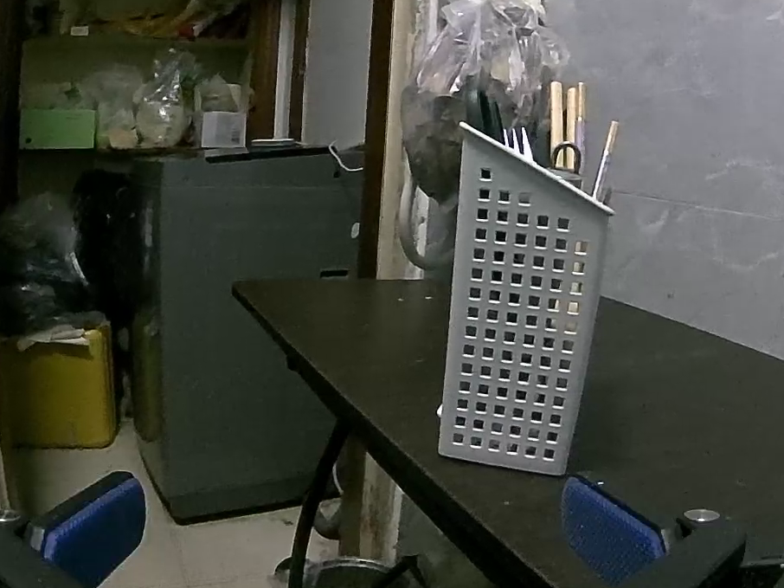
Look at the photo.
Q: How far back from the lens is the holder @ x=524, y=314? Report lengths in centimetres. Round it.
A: 31 centimetres
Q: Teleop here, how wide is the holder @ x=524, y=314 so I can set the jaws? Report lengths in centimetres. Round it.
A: 8 centimetres
